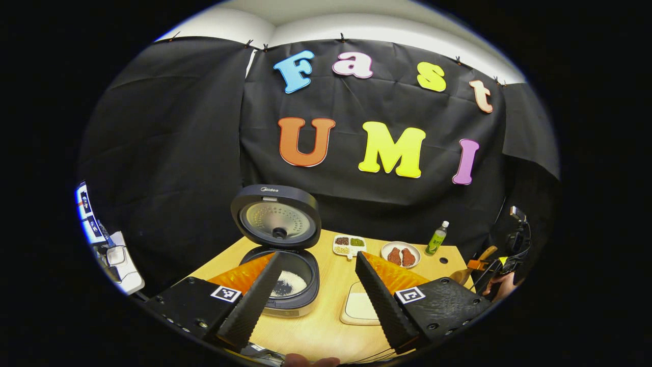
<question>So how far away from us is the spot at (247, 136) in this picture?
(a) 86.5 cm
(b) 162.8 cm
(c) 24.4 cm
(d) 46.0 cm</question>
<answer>a</answer>
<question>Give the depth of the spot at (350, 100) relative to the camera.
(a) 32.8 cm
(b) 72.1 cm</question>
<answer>b</answer>
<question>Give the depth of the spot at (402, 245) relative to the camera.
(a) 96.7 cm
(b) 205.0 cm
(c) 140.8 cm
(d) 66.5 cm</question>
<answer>d</answer>
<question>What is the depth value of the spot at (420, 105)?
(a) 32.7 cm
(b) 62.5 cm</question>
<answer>b</answer>
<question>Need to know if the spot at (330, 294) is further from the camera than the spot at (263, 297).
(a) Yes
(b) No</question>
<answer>a</answer>
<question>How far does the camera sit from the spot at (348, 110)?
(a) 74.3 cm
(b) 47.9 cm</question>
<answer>a</answer>
